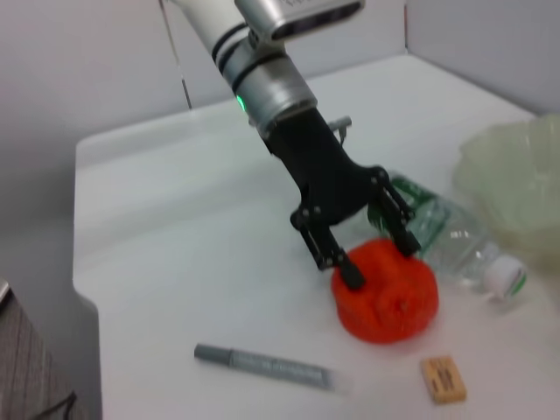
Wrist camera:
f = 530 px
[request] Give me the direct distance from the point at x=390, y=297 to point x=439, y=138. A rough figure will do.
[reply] ~14 inches
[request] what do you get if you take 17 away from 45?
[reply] taking 17 away from 45 leaves 28.
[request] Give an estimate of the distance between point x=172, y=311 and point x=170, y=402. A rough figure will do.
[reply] ~4 inches
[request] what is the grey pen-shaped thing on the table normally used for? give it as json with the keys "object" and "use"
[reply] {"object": "marker", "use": "writing or drawing"}
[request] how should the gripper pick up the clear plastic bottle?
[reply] gently, around its middle
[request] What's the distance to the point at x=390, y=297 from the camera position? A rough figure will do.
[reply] ~16 inches
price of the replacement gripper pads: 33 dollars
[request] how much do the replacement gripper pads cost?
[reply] the replacement gripper pads cost 33 dollars.
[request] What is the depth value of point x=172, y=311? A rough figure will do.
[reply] ~19 inches
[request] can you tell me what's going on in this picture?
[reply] a robot arm with a black gripper is reaching down to a round red object on a white table, with a marker, a plastic bottle, a small tan block and a pale green bowl-like item nearby.
